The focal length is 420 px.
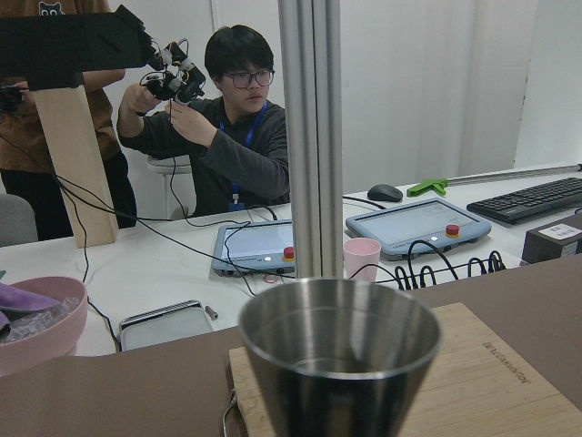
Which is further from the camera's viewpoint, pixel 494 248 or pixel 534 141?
pixel 534 141

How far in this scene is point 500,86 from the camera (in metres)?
2.135

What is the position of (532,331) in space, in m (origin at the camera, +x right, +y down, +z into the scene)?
(0.316, 0.146, 0.554)

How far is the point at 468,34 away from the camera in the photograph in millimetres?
2209

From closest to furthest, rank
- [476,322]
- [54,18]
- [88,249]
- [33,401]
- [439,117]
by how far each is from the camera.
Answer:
[33,401]
[476,322]
[54,18]
[88,249]
[439,117]

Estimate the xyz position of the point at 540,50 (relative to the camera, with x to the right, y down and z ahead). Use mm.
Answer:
(1157, -791, 1955)

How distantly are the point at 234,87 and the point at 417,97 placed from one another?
1.722 meters

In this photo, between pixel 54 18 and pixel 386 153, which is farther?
pixel 386 153

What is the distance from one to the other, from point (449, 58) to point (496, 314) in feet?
6.926

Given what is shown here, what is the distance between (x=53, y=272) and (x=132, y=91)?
550 millimetres

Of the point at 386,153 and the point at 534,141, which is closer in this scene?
the point at 534,141

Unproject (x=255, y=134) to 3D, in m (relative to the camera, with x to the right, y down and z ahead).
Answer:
(-0.110, -0.268, 1.308)

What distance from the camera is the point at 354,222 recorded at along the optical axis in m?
1.067

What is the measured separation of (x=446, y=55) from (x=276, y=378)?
8.398 ft

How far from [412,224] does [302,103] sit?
65.6 centimetres

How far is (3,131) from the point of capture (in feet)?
4.484

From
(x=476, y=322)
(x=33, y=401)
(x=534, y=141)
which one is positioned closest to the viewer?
(x=33, y=401)

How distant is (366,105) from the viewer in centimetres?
255.4

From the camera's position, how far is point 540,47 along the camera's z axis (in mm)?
1951

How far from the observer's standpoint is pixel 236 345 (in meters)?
0.556

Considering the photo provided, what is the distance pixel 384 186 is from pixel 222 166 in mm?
496

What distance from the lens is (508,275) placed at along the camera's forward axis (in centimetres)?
67.7

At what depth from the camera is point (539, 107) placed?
2.071m
